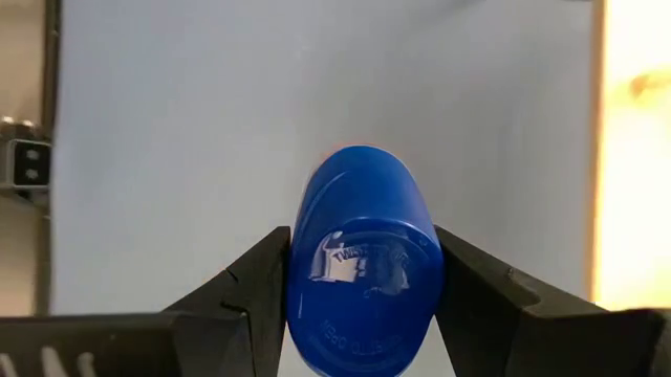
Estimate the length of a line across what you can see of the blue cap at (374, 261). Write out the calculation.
Physical span ≈ 3.7 cm
Edge pixels: (289, 261), (444, 261)
Span in pixels = 444 − 289 = 155 px
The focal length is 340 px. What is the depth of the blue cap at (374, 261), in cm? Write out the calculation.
Distance from the camera = focal length × physical span ÷ span in pixels = 340 × 3.7 ÷ 155 = 8.1 cm
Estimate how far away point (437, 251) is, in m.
0.081
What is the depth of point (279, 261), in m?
0.081
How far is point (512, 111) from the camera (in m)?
0.356
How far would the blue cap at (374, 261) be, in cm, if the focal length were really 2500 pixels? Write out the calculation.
Distance from the camera = focal length × physical span ÷ span in pixels = 2500 × 3.7 ÷ 155 = 59.7 cm
